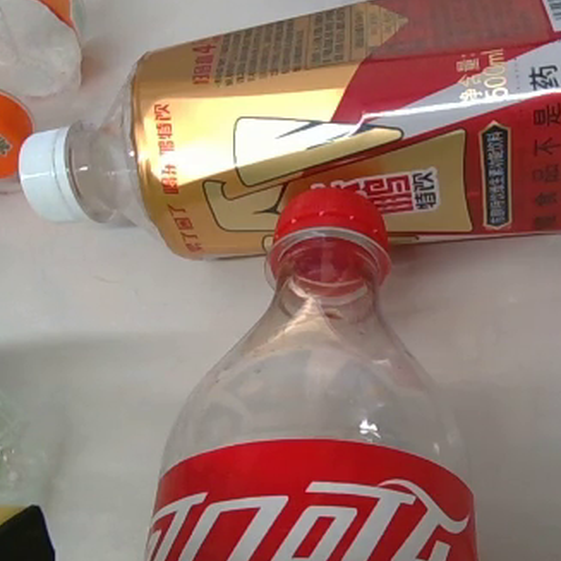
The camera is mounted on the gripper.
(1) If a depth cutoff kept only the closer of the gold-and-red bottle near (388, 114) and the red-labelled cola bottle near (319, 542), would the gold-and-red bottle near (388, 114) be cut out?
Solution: Yes.
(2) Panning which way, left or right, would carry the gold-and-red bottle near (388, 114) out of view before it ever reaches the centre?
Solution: Left.
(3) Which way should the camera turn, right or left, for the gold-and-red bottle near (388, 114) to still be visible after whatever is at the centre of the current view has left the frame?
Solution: Right.
